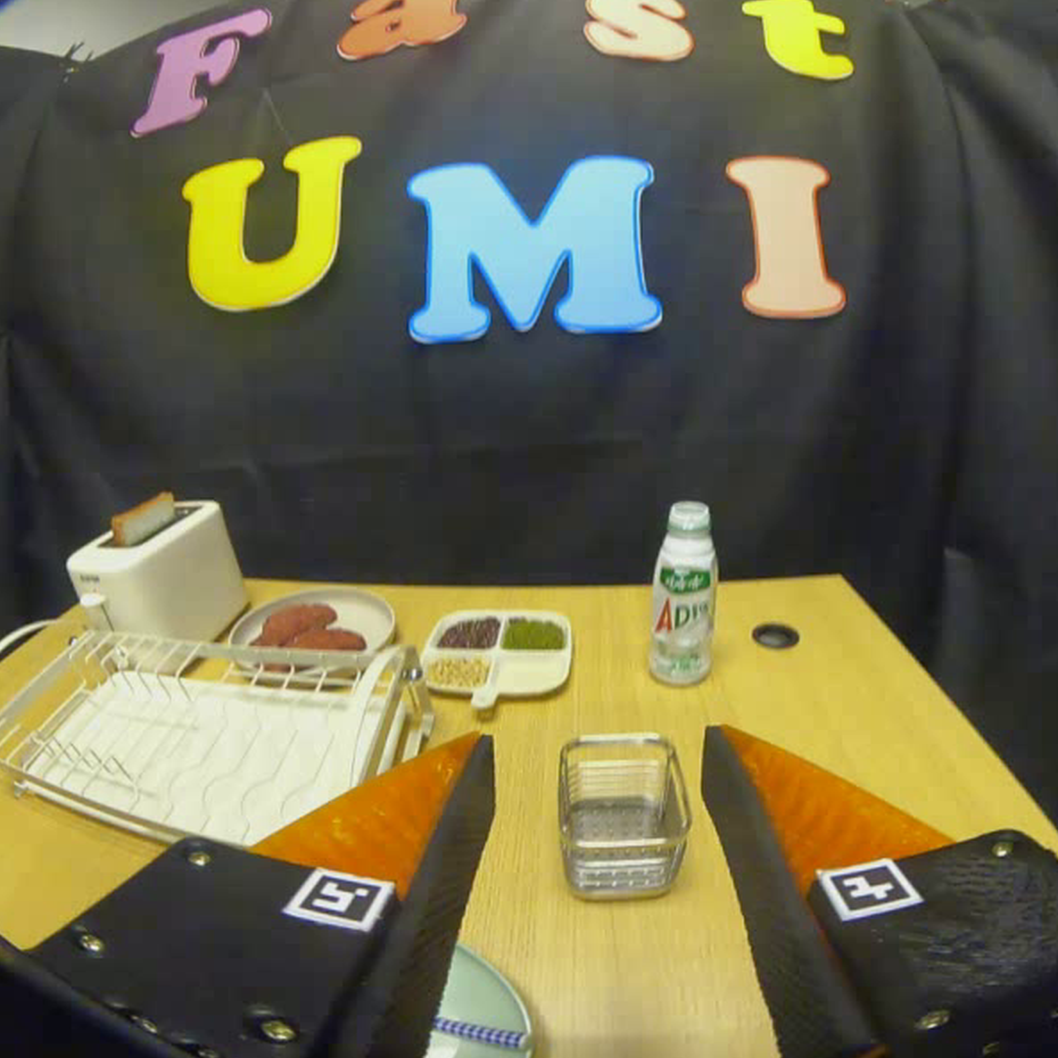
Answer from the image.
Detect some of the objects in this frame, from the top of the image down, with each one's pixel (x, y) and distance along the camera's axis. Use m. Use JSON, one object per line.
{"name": "blue letter", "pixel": [589, 222], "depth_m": 0.689}
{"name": "yellow letter", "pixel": [222, 273], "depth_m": 0.652}
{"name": "pink letter", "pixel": [791, 279], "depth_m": 0.733}
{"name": "bread slice", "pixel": [136, 525], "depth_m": 0.507}
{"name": "white plastic bottle", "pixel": [684, 580], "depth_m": 0.496}
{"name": "white toaster", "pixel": [184, 580], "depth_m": 0.522}
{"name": "round plate", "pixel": [359, 611], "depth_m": 0.662}
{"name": "white divided plate", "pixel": [518, 673], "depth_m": 0.546}
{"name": "metal wire basket", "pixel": [625, 809], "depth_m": 0.351}

